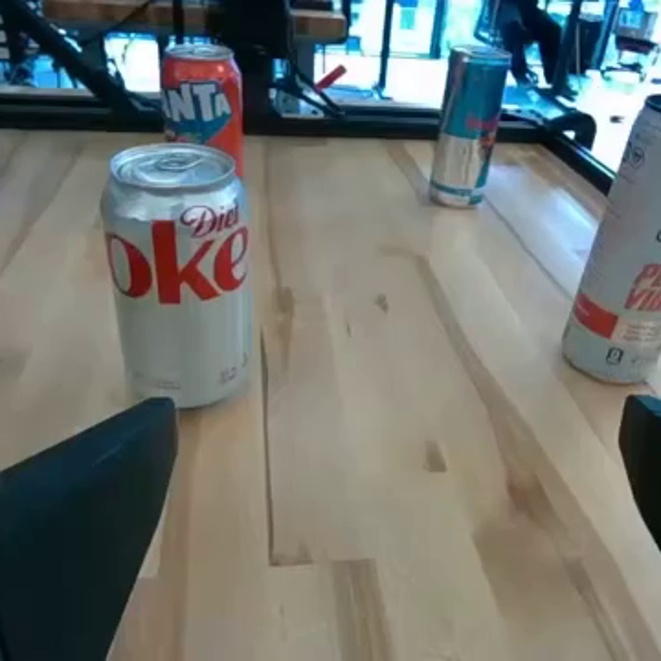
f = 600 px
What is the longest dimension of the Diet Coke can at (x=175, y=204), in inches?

At full length, the Diet Coke can at (x=175, y=204) measures close to 5.1 inches.

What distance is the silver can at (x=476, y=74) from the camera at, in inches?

The silver can at (x=476, y=74) has a depth from the camera of 20.0 inches.

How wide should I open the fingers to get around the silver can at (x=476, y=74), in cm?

The physical width of the silver can at (x=476, y=74) comes out to 5.1 centimeters.

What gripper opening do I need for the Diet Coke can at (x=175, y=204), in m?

For the Diet Coke can at (x=175, y=204), the width is 0.062 meters.

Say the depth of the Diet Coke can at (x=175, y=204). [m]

Looking through the camera, the Diet Coke can at (x=175, y=204) is about 0.252 meters away.

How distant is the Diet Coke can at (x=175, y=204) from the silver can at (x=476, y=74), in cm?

As the crow flies, the silver can at (x=476, y=74) to the Diet Coke can at (x=175, y=204) is 35.4 centimeters.

